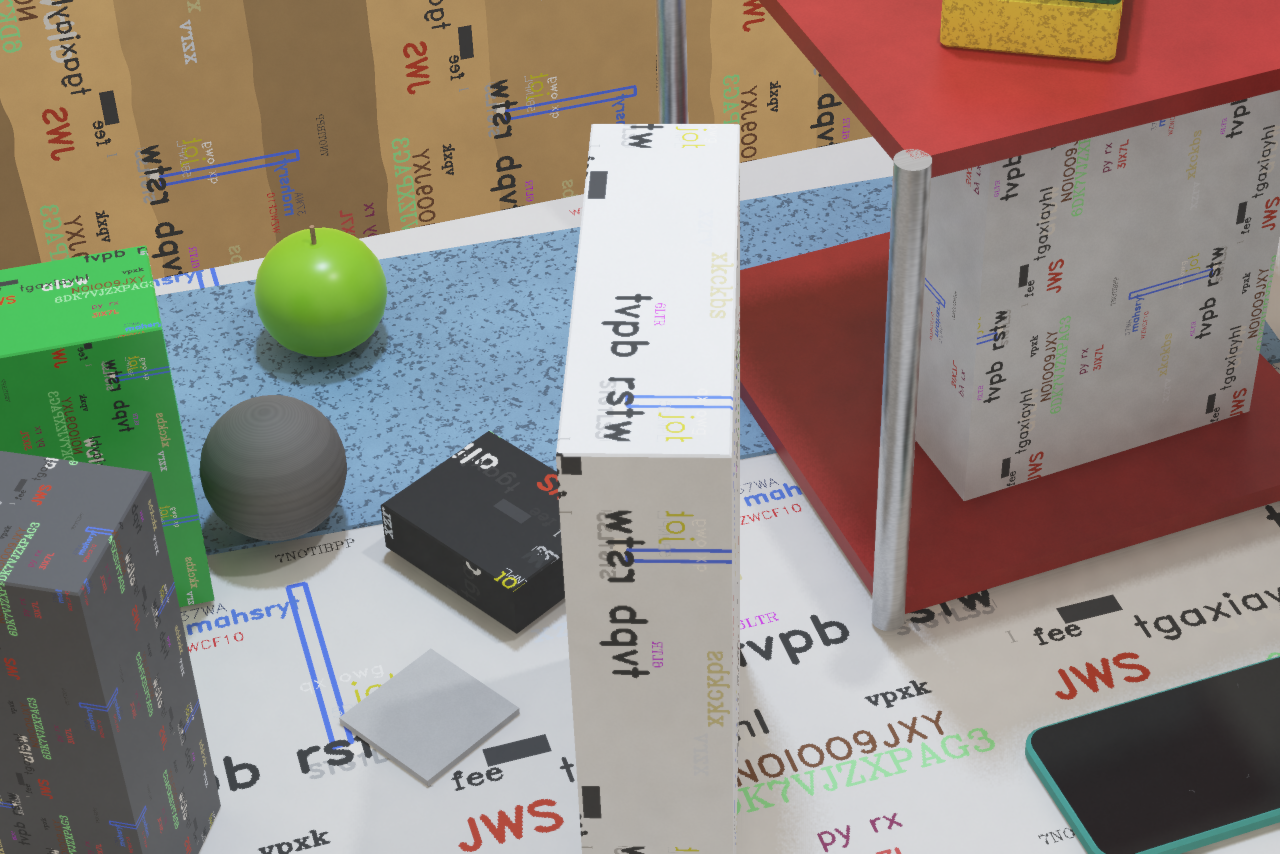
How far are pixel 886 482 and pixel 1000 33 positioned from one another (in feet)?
0.625

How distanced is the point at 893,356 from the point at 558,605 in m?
0.213

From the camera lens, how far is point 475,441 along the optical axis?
1137 millimetres

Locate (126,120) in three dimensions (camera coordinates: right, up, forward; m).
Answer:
(-0.341, 0.204, 1.624)

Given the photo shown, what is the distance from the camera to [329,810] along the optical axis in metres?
1.008

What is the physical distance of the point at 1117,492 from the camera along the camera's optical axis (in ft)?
3.686

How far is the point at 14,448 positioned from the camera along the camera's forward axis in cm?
101.8

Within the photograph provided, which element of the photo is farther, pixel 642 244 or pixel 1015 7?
pixel 1015 7

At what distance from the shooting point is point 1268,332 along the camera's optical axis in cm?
122.7

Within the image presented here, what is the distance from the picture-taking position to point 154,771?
932mm

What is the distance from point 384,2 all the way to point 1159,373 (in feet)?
2.296

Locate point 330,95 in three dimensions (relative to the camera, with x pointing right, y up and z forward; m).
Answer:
(-0.210, 0.225, 1.659)

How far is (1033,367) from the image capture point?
1.084m

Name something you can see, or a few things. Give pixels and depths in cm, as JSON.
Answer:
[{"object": "box", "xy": [1097, 294], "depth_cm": 107.2}]

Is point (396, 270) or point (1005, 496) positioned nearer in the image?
point (1005, 496)

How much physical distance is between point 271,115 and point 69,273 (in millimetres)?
643

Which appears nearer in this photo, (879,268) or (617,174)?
(617,174)

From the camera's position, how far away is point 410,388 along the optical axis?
121.2 cm
